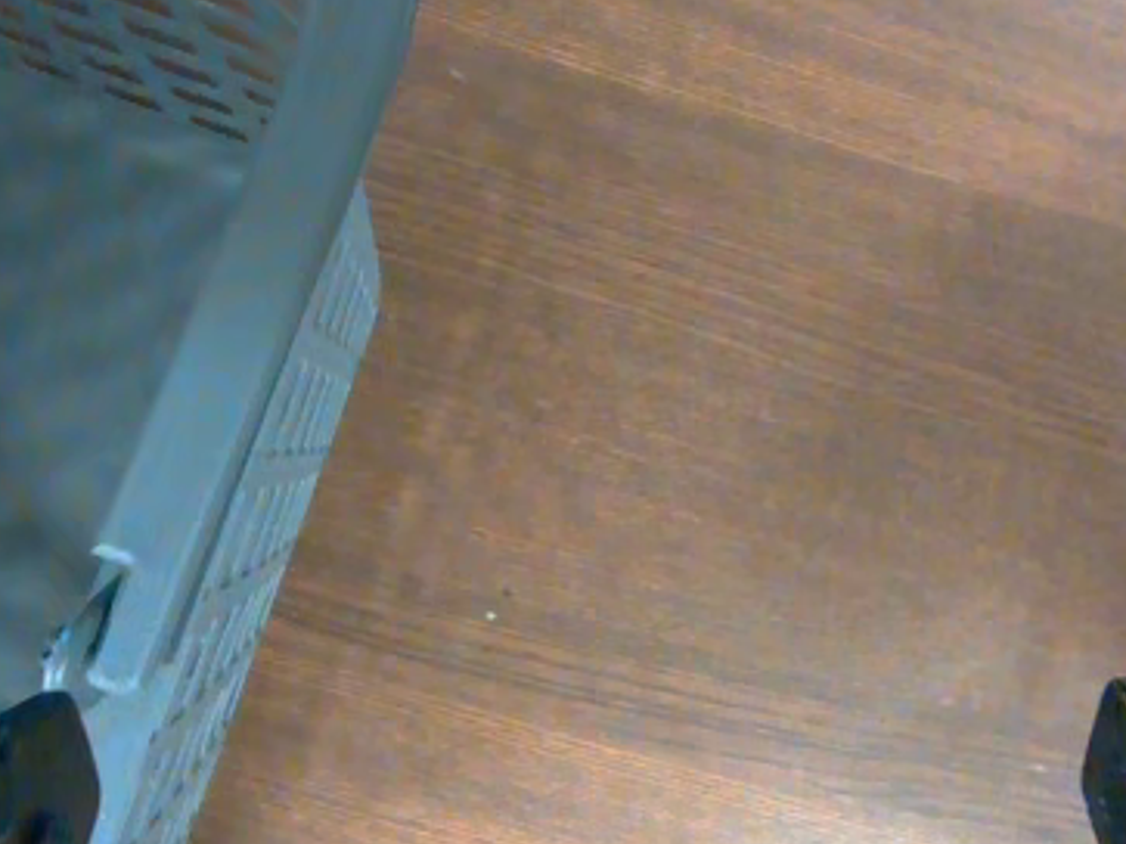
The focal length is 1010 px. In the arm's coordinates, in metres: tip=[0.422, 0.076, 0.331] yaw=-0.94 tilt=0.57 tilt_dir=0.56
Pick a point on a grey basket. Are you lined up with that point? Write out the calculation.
Grey basket: at (7, 54)
Spot straight below the gripper: (559, 553)
Offset right in the image ≈ -0.226 m
Offset up in the image ≈ 0.201 m
Image right, in the arm's axes = (cos(yaw), sin(yaw)) = (cos(-0.94), sin(-0.94)) = (0.590, -0.808)
Image up, in the arm's axes = (-sin(yaw), cos(yaw)) = (0.808, 0.590)
Move = offset right * image right + offset up * image up = -0.226 * (0.590, -0.808) + 0.201 * (0.808, 0.590) = (0.029, 0.301) m
New position = tip + move = (0.422, 0.076) + (0.029, 0.301) = (0.451, 0.377) m
Length of the move = sqrt(0.029^2 + 0.301^2) = 0.302 m
Lined up (within 0.02 m)? 0.302 >= 0.02, so no
